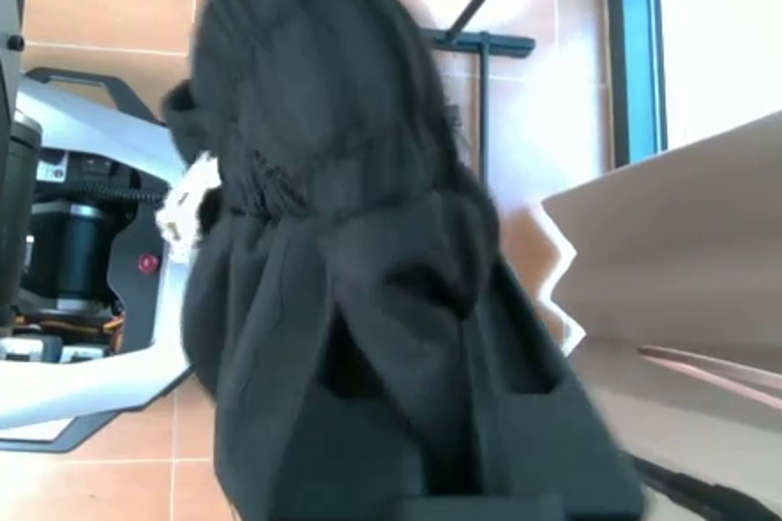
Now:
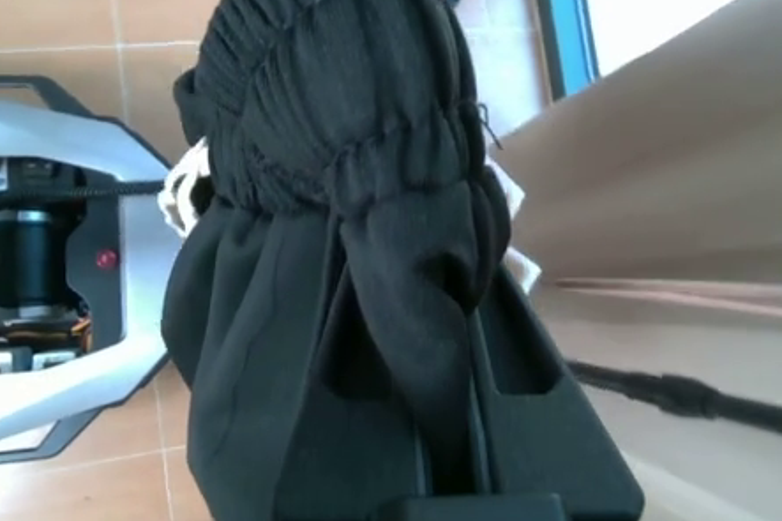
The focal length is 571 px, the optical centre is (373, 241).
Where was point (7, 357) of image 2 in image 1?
[39, 346]
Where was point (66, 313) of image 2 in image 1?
[101, 310]
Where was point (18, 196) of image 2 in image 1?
[74, 190]
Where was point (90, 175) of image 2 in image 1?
[145, 179]
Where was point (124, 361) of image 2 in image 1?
[149, 366]
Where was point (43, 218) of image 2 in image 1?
[94, 213]
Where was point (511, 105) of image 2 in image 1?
[572, 162]
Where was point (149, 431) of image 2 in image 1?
[162, 439]
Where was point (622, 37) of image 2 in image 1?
[696, 107]
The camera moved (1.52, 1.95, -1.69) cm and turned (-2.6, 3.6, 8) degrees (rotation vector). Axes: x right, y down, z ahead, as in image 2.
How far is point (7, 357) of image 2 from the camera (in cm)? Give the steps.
In image 1: (39, 346)
Lens distortion: small
Corrected for the turn = (39, 346) rotated by (2.6, -3.6, -8) degrees = (9, 372)
Parallax in y = 372 - 357 = 15 px
Pixels from centre = 372 - 241 = 131 px
Depth = (focal length * move down - pixels from centre * move ahead) / parallax = (571 * 1.95 - 131 * (-1.69)) / 15 = (1113.45 - (-221.39)) / 15 = 1334.84 / 15 = 89.0 cm
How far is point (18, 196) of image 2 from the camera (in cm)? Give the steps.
In image 1: (74, 190)
Lens distortion: small
Corrected for the turn = (74, 190) rotated by (2.6, -3.6, -8) degrees = (19, 208)
Parallax in y = 208 - 196 = 12 px
Pixels from centre = 208 - 241 = -33 px
Depth = (focal length * move down - pixels from centre * move ahead) / parallax = (571 * 1.95 - (-33) * (-1.69)) / 12 = (1113.45 - 55.77) / 12 = 1057.68 / 12 = 88.1 cm
